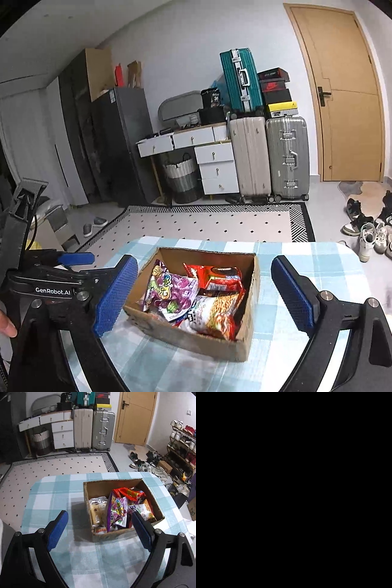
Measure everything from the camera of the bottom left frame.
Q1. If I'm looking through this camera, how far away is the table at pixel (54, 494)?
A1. Roughly 0.409 m.

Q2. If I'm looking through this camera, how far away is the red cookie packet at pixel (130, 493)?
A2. Roughly 0.300 m.

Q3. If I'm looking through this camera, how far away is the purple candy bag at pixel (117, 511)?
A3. Roughly 0.249 m.

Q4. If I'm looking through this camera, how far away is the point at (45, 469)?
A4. Roughly 1.373 m.

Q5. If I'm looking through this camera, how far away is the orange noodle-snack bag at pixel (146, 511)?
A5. Roughly 0.255 m.

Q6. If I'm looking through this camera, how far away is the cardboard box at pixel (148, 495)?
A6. Roughly 0.315 m.

